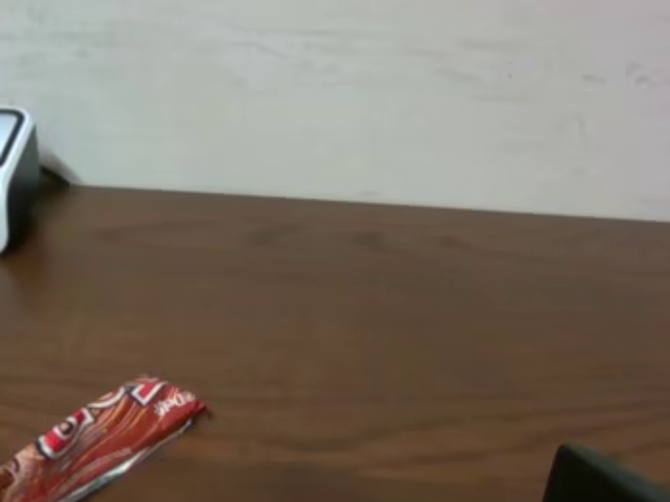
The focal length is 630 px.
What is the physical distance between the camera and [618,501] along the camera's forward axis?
0.085m

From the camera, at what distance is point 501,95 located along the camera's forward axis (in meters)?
0.591

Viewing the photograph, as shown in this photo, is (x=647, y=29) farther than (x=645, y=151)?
No

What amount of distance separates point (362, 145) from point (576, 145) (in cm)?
19.2

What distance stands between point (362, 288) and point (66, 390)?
0.758 ft

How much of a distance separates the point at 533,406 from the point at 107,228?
0.353 meters

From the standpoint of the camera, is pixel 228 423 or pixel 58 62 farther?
pixel 58 62

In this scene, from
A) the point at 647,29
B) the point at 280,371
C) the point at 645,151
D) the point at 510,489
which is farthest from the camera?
the point at 645,151

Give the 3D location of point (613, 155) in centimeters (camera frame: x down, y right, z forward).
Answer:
(-8.6, 24.7, 62.8)

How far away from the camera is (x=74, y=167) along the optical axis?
58.2 cm

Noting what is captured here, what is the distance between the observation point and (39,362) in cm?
35.5

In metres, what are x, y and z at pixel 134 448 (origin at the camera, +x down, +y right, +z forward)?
(0.099, -0.100, 0.297)

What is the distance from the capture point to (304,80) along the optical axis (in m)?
0.567

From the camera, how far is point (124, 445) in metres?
0.293

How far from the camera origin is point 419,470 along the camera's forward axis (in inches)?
13.00

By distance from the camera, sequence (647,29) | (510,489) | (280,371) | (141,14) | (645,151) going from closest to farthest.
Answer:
(510,489) → (280,371) → (141,14) → (647,29) → (645,151)

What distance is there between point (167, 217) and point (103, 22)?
0.178 metres

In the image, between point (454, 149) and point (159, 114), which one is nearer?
point (159, 114)

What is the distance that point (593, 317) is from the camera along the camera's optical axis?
19.26 inches

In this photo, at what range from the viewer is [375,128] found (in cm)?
59.3

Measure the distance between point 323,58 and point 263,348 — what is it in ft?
0.922

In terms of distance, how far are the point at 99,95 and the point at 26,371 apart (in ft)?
0.988

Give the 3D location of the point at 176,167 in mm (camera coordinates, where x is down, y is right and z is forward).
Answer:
(-81, -153, 592)
